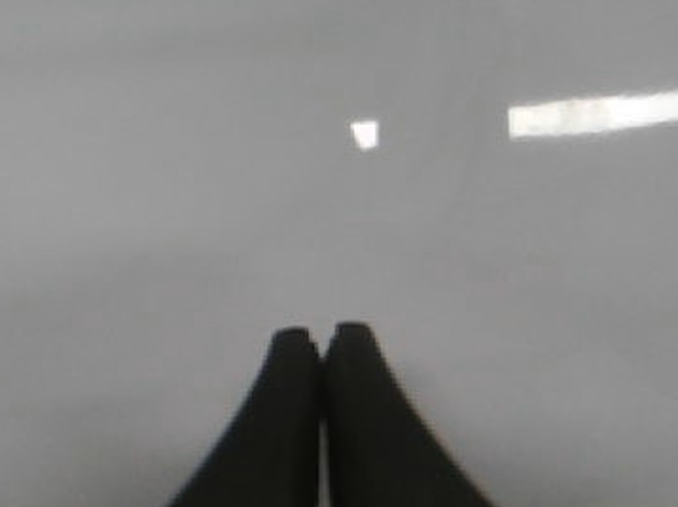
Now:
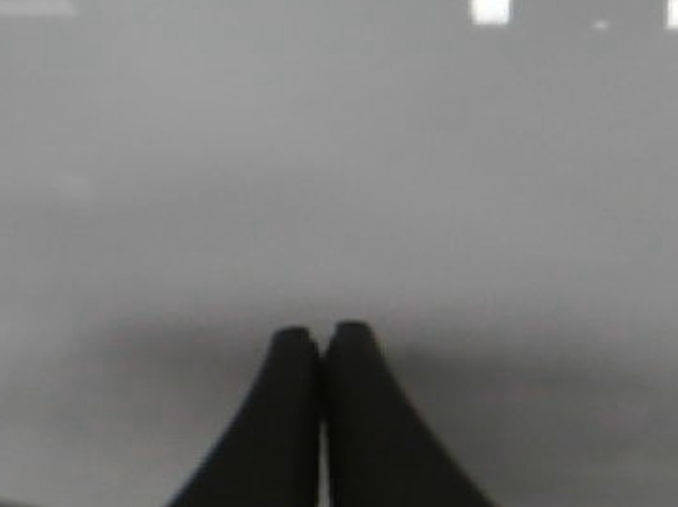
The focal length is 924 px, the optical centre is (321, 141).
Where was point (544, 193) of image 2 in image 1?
hidden
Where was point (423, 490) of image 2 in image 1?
on the gripper
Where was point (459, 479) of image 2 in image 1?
on the gripper
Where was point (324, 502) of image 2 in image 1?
on the gripper
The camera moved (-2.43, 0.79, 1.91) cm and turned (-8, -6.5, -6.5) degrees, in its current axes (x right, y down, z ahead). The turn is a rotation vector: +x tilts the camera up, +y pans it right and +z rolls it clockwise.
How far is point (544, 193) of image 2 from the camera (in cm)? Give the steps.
In image 1: hidden, so can't triangulate
Depth by eye ≈ 18.8 cm
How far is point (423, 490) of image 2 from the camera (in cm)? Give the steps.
In image 1: it moves with the camera, so can't triangulate
Depth by eye ≈ 7.7 cm
